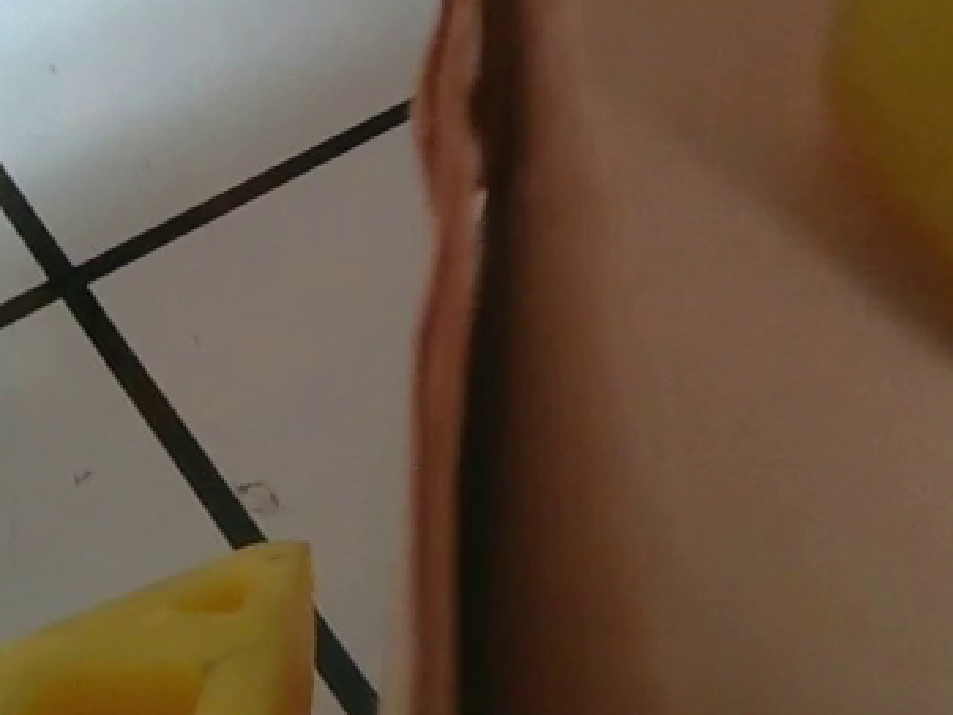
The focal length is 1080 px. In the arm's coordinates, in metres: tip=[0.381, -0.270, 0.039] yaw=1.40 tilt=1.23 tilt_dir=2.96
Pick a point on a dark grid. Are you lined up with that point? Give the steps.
Dark grid: pixel (69, 282)
Going straight down, the gripper lands at: (372, 711)
Gap right in the picture ~ -0.044 m
Gap up in the picture ~ 0.058 m
Picture right, in the arm's axes = (cos(yaw), sin(yaw)) = (cos(1.40), sin(1.40)) = (0.170, 0.985)
Picture up, in the arm's axes = (-sin(yaw), cos(yaw)) = (-0.985, 0.170)
Move = gap right * picture right + gap up * picture up = -0.044 * (0.170, 0.985) + 0.058 * (-0.985, 0.170) = (-0.065, -0.033) m
Target = tip + move = (0.381, -0.270) + (-0.065, -0.033) = (0.316, -0.303) m
Distance to move = sqrt((-0.065)**2 + (-0.033)**2) = 0.073 m
Lined up (within 0.02 m)? 0.073 >= 0.02, so no
